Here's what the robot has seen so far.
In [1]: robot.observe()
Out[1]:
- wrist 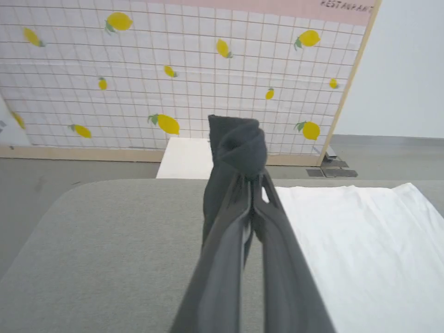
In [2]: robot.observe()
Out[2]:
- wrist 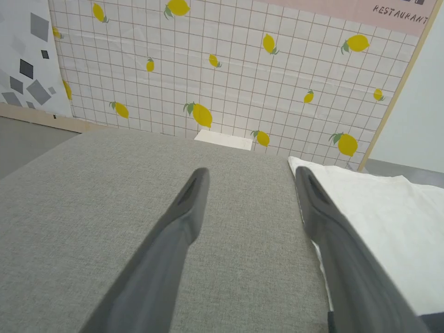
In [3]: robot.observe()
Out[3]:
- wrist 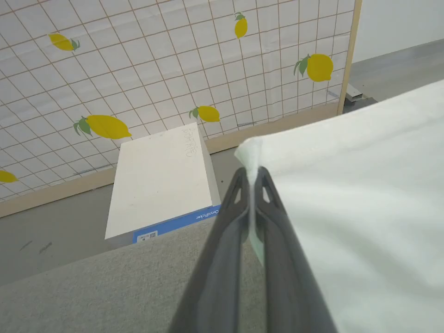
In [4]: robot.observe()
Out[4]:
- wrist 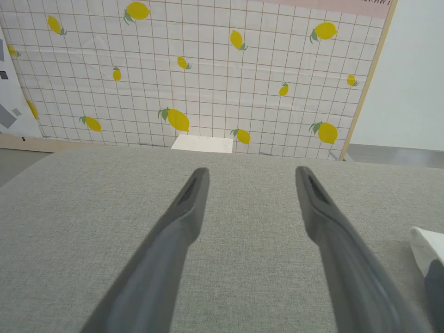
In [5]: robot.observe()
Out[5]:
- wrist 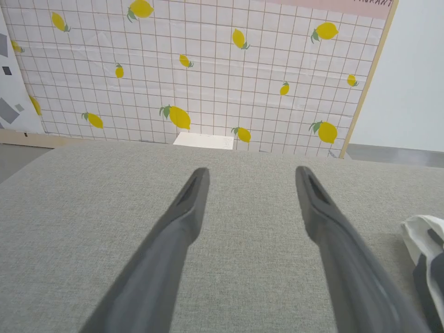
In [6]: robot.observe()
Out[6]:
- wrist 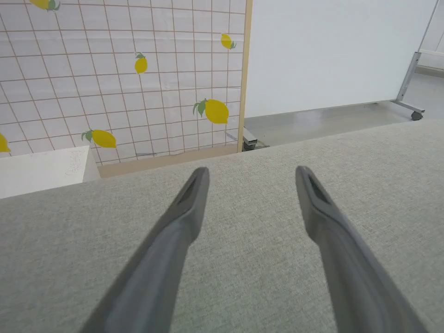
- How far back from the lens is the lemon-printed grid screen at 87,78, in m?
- ~0.58 metres
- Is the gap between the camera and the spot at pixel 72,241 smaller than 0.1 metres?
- no
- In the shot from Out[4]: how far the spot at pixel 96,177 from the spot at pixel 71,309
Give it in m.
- ~0.19 metres
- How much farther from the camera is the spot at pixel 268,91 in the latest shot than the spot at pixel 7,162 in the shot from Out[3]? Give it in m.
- 0.33 metres
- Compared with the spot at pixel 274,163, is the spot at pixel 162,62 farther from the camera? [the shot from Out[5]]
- yes
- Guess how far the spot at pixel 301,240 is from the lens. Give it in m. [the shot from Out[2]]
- ~0.24 metres
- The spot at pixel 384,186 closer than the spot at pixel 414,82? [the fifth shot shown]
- yes
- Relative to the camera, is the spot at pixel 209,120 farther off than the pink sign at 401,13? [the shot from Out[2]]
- yes
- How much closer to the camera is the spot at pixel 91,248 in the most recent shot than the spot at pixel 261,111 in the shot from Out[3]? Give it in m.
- 0.52 metres
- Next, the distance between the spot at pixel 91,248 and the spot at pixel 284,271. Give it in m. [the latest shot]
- ~0.13 metres
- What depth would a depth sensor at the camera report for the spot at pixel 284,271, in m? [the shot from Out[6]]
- ~0.14 metres
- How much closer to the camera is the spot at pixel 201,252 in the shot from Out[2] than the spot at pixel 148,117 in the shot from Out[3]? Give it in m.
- 0.40 metres
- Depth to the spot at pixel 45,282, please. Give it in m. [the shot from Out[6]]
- ~0.14 metres
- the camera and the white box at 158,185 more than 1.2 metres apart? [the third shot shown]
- no
